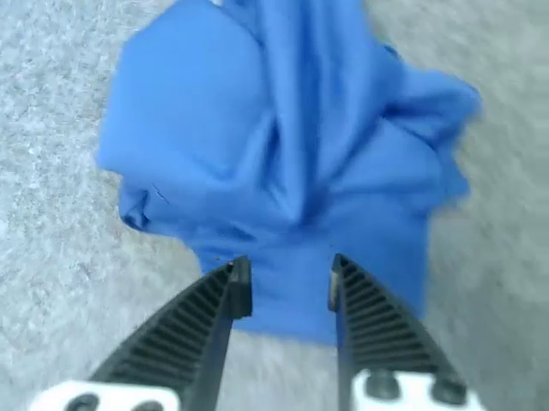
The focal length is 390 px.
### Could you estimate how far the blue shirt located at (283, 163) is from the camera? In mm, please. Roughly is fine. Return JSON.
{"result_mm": 174}

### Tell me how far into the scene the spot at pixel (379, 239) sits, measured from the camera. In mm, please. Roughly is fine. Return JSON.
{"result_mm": 200}

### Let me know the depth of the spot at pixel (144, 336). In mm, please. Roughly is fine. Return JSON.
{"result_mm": 92}

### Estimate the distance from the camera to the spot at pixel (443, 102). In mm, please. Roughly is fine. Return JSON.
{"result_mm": 184}

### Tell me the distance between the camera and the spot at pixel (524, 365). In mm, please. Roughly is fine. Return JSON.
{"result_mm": 191}

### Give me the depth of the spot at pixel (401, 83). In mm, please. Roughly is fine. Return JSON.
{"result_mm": 182}

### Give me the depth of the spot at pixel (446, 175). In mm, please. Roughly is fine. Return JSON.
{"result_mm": 194}

